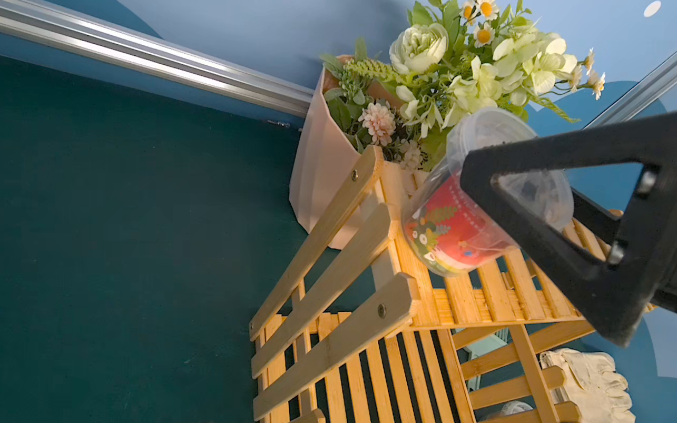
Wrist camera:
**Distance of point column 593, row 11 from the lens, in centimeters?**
Around 50.3cm

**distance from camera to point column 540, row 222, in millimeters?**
Around 127mm

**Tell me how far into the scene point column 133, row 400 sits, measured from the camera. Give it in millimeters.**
Around 336mm

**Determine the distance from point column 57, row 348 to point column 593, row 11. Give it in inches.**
Around 29.8in

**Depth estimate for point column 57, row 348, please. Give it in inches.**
Around 13.2in

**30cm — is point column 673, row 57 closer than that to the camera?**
No

